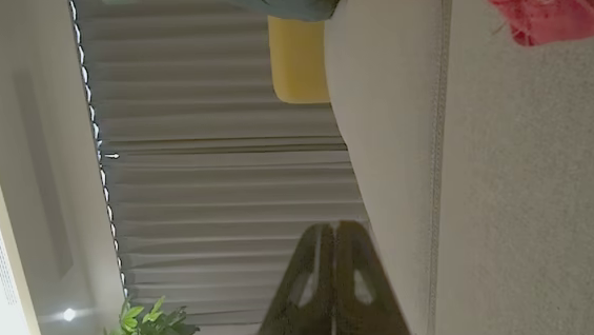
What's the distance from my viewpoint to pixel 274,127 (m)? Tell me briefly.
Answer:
The camera is 3.97 meters from pixel 274,127.
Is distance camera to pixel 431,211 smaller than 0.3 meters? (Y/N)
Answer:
N
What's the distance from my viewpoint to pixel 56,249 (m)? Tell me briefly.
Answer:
3.98 meters.
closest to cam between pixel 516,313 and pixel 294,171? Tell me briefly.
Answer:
Pixel 516,313, I think.
